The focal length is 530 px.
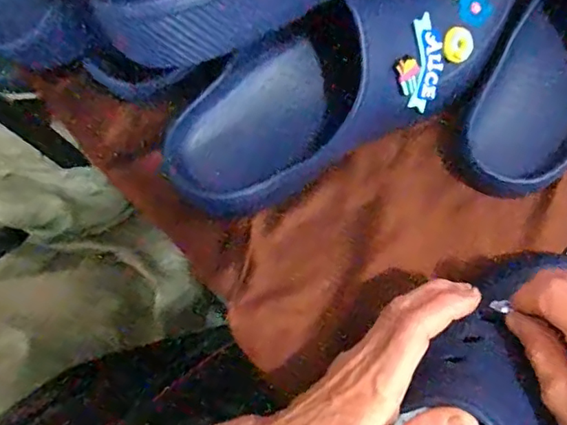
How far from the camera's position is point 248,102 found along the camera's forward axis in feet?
1.337

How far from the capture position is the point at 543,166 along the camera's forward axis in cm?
36.8

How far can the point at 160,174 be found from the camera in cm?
41.7

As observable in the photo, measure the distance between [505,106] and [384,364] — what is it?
8.53 inches

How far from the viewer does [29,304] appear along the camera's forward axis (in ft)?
2.680

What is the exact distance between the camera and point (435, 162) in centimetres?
39.9

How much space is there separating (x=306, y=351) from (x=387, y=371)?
0.349 feet

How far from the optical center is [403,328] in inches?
11.38

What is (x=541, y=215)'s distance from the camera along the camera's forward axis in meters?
0.382

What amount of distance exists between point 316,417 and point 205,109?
0.752ft

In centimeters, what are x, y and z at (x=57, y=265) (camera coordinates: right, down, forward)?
(-35.8, 8.7, 93.0)

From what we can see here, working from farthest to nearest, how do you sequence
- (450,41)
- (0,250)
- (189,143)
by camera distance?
(0,250), (189,143), (450,41)

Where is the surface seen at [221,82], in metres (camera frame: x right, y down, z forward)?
(-0.043, -0.095, 0.400)

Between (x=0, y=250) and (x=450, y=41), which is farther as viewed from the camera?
(x=0, y=250)

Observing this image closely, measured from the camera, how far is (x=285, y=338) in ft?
1.264

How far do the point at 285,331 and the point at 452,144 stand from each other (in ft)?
0.615

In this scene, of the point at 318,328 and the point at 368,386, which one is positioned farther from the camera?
the point at 318,328

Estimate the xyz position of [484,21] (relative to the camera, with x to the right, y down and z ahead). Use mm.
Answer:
(147, -140, 374)

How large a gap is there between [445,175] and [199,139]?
186mm

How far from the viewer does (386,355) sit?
0.289 metres

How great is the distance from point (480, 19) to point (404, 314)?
0.227 m

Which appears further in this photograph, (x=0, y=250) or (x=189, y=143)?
(x=0, y=250)

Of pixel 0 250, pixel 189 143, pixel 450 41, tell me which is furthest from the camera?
pixel 0 250
